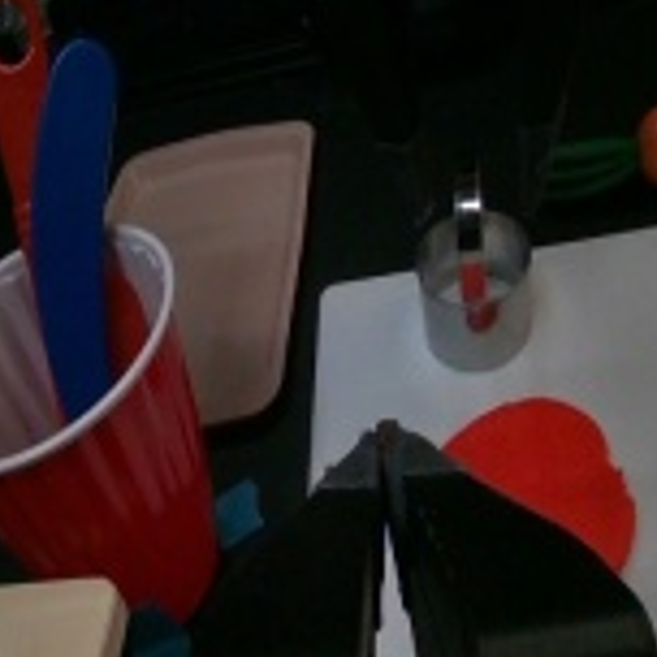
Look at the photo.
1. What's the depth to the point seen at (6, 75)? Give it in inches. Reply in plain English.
It's roughly 10.5 inches from the lens.
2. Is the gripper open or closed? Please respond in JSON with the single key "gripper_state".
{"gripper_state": "closed"}
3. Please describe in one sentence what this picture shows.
The picture shows a black gripper over a dark surface on which various kitchen-type items are arranged, including cups, a tray, and a white board.
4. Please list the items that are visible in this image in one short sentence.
Visible are a cup holding utensils, a pinkish tray, a white board, a metal cup, a flat red object, and part of a black gripper.
